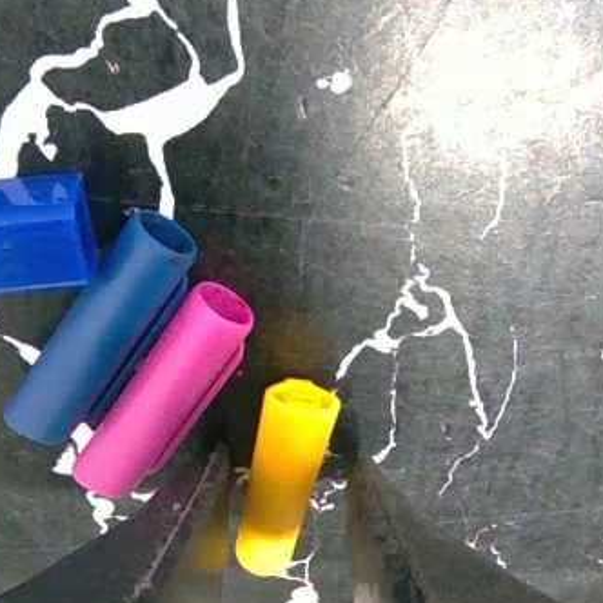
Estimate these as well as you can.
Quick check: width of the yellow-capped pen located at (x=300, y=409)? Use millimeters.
approx. 11 millimetres
